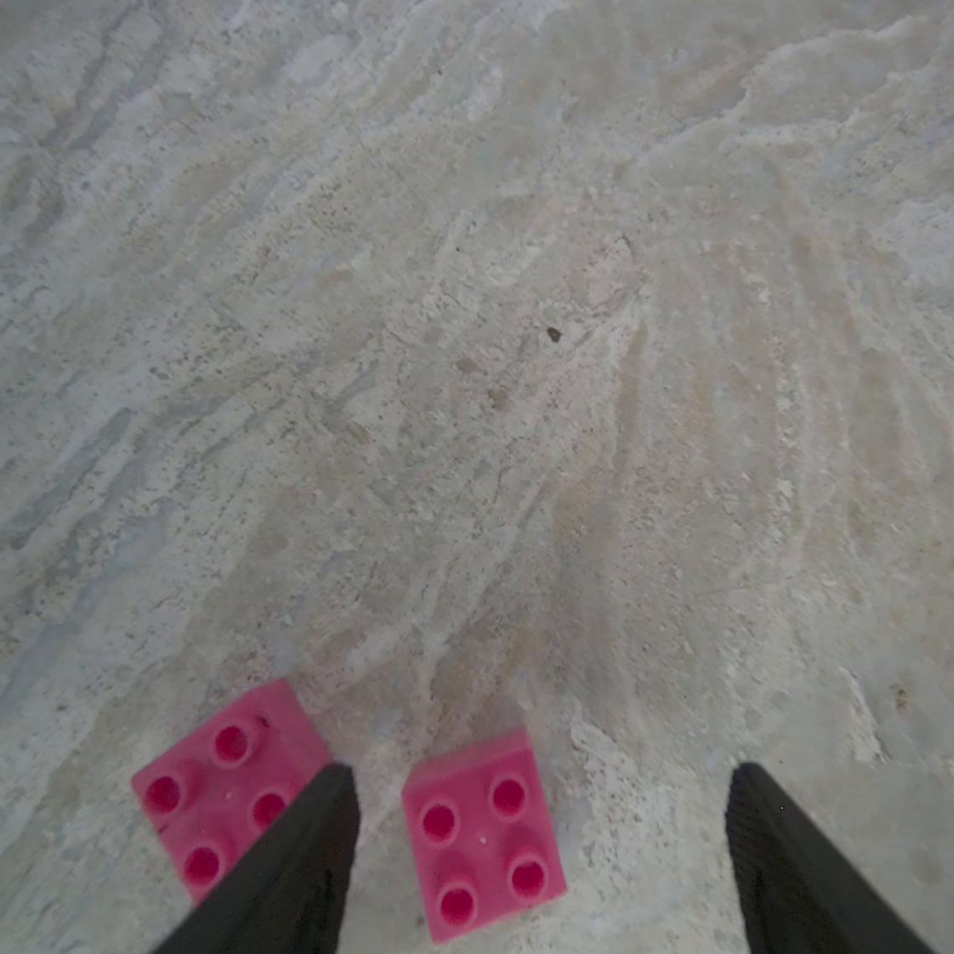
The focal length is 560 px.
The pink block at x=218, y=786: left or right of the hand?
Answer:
left
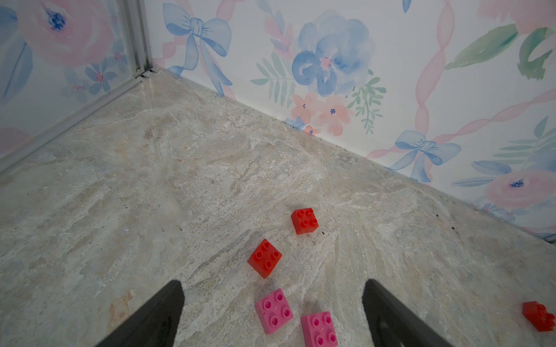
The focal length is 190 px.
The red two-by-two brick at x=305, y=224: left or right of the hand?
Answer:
right
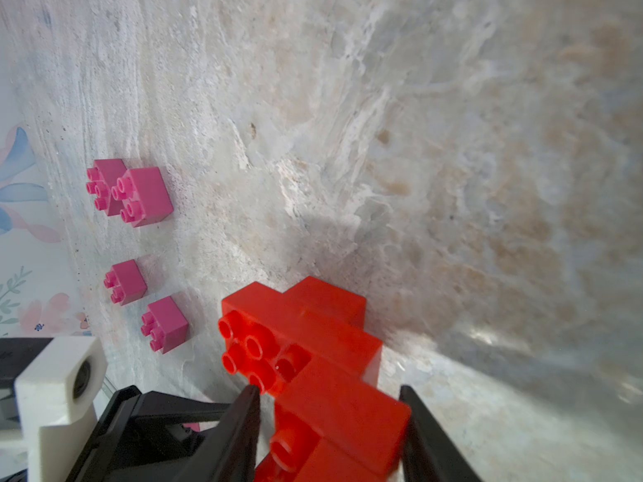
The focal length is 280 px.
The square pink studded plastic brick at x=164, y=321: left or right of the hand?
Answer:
left
